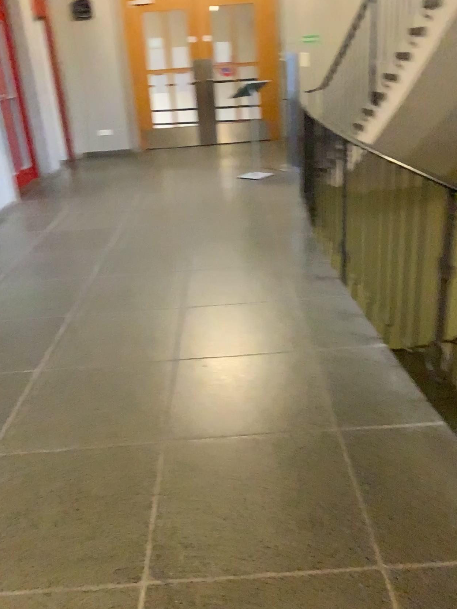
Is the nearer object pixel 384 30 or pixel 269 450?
pixel 269 450

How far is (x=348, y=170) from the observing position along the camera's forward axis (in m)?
3.17

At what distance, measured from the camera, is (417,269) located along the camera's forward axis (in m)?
2.28

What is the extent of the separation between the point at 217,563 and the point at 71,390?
1269 mm

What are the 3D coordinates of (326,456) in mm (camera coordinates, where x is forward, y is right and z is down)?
(2144, 363, 558)

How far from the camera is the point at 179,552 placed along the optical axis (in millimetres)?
1782

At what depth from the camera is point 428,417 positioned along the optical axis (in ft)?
7.55

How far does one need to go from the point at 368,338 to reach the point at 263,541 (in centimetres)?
143

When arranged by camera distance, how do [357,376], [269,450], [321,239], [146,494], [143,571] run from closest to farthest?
[143,571]
[146,494]
[269,450]
[357,376]
[321,239]

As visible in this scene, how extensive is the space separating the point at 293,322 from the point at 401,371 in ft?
2.43

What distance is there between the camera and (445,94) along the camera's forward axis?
14.6 feet

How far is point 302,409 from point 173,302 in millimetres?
1408

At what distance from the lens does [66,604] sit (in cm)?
164

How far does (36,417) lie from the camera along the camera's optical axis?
253 cm

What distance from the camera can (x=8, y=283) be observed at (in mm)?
4144

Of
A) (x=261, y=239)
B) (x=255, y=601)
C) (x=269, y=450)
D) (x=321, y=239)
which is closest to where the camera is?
(x=255, y=601)

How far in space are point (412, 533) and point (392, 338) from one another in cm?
93

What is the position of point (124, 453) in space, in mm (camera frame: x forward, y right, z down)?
(2259, -404, 577)

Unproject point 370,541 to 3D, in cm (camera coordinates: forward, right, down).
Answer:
(176, 43, 71)

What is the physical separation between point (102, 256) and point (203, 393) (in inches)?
88.7

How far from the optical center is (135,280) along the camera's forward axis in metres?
3.99

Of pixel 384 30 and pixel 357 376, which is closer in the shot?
pixel 357 376
